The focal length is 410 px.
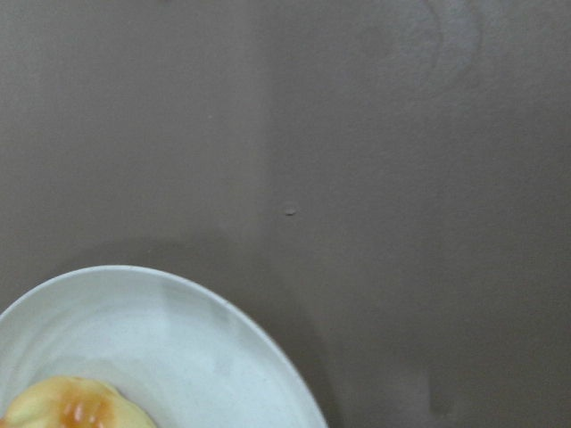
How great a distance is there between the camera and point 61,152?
235mm

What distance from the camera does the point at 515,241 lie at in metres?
0.17

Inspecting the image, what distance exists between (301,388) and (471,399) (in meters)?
0.07

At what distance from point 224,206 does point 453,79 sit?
0.12 meters

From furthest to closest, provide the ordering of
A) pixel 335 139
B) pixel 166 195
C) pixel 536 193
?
pixel 166 195 > pixel 335 139 > pixel 536 193

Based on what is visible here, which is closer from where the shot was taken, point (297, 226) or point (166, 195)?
point (297, 226)

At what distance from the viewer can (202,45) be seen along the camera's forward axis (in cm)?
21.2

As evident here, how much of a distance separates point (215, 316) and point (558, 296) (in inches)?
5.71

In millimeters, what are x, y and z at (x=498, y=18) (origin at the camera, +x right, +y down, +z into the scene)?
(90, -83, 174)

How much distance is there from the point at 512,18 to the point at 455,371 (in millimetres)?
150

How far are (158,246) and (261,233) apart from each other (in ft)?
0.19

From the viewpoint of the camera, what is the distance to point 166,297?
7.87 inches

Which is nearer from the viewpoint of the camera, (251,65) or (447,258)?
(447,258)

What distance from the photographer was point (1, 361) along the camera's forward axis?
0.22 metres

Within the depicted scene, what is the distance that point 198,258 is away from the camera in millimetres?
207

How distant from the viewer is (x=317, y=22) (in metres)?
0.20

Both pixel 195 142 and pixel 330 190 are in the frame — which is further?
pixel 195 142

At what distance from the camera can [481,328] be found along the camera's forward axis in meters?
0.17

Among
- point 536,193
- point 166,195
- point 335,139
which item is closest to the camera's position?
point 536,193

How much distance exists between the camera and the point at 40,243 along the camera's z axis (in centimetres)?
23.5

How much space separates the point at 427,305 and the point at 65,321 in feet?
0.60

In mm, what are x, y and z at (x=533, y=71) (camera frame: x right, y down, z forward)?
(102, -58, 170)

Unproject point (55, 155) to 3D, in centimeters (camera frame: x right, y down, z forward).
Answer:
(-13.2, -3.3, 23.5)
